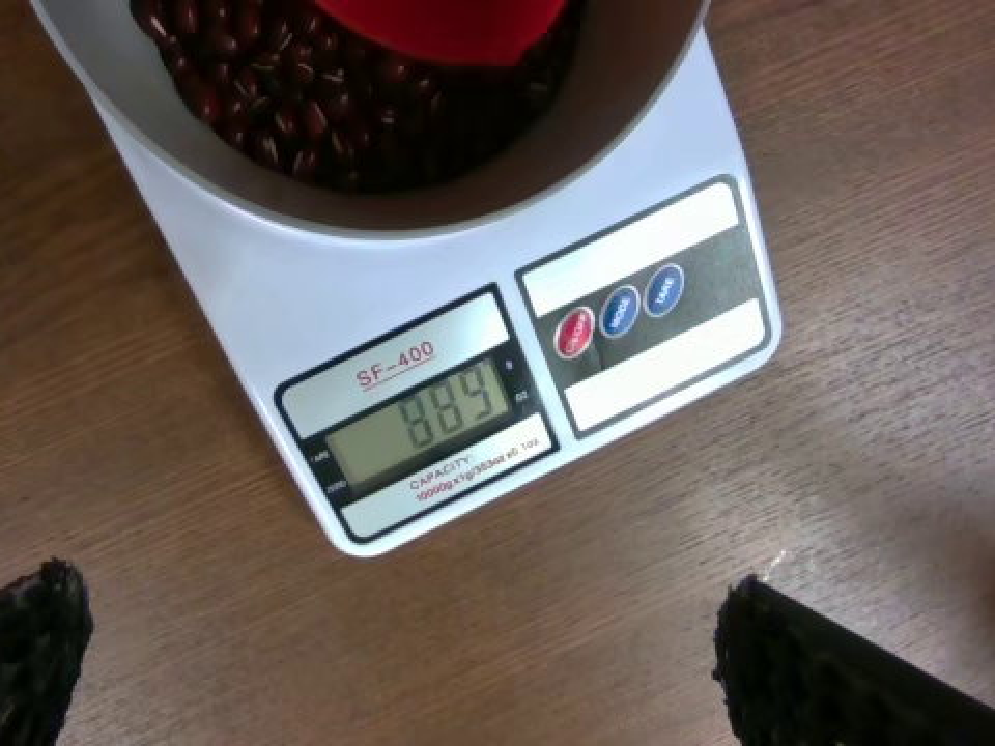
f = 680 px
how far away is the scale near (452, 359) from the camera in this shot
18.9 cm.
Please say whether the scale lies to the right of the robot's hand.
Yep.
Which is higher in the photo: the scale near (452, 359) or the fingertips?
The scale near (452, 359).
